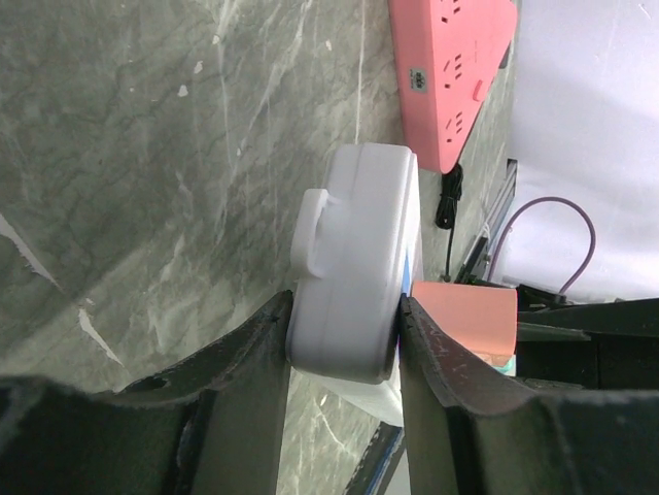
The surface at (445,109) is farther from the camera than the surface at (222,342) by 7.7 in.
The surface at (70,34) has a depth from the camera of 5.0 in.
In this image, the depth of the surface at (539,334) is roughly 9.2 in.
